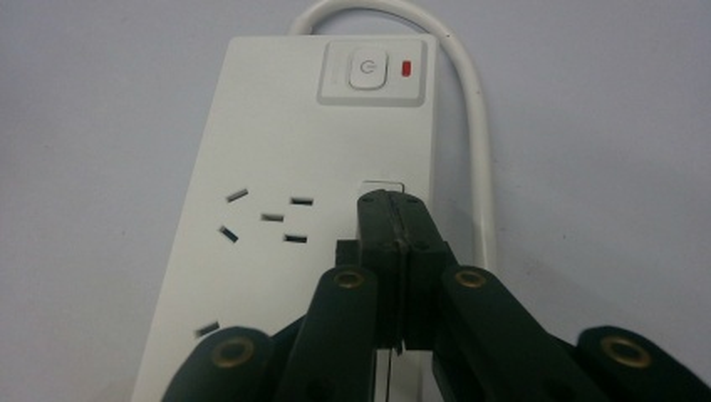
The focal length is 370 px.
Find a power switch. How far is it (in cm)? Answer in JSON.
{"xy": [369, 59], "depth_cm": 13.3}
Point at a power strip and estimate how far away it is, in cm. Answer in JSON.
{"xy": [317, 138], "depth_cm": 12.9}
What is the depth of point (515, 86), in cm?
15.0
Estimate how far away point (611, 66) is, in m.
0.15
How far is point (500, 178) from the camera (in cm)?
13.9
